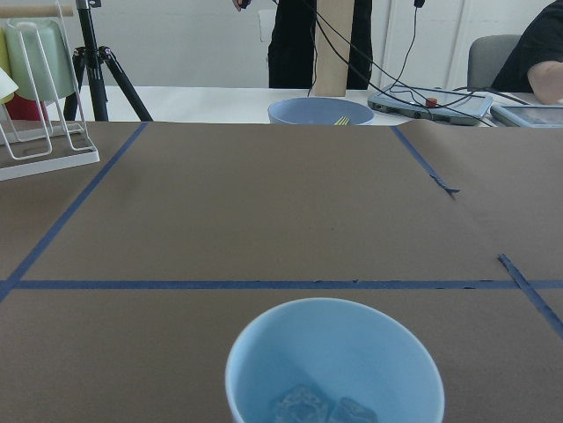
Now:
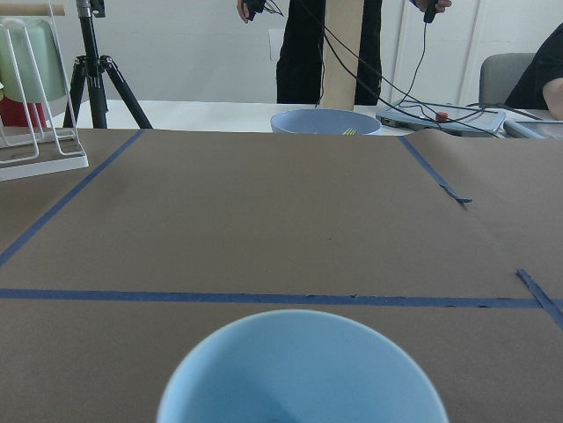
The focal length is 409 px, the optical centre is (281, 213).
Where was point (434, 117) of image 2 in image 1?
[423, 103]
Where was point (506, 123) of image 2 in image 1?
[492, 108]
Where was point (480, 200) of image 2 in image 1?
[467, 190]
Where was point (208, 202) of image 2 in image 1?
[217, 195]
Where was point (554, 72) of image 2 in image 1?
[539, 56]
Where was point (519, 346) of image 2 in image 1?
[498, 322]
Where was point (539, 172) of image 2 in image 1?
[522, 161]
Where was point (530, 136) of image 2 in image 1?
[515, 121]
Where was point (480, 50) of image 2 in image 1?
[469, 31]
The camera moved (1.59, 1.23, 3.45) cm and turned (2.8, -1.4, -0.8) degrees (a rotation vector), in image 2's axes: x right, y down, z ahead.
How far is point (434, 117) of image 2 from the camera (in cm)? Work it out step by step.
Match in image 1: (423, 103)
Lens distortion: small
With the camera's turn undone = (423, 103) rotated by (-2.8, 1.4, 0.8) degrees = (434, 125)
Disparity in y = 125 - 117 = 8 px, too small to triangulate
Depth ~ 103.8 cm
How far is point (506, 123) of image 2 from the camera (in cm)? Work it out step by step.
Match in image 1: (492, 108)
Lens distortion: small
With the camera's turn undone = (492, 108) rotated by (-2.8, 1.4, 0.8) degrees = (504, 131)
Disparity in y = 131 - 123 = 8 px, too small to triangulate
Depth ~ 102.9 cm
